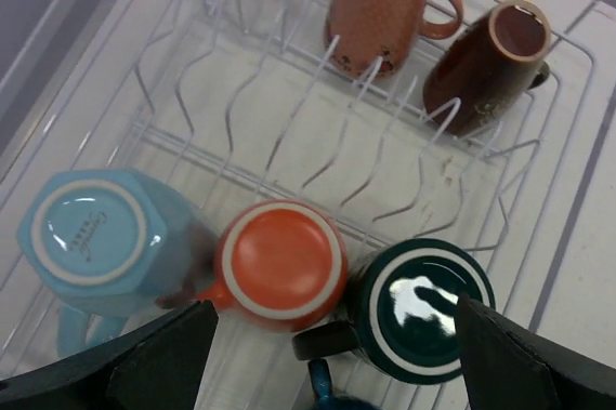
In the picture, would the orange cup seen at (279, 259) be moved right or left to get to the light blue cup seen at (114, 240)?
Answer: left
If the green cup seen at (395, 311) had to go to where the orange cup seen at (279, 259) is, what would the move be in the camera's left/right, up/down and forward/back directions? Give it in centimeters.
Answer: left 5.7 centimeters, up 2.7 centimeters and back 2.4 centimeters
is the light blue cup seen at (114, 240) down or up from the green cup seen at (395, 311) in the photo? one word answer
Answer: up
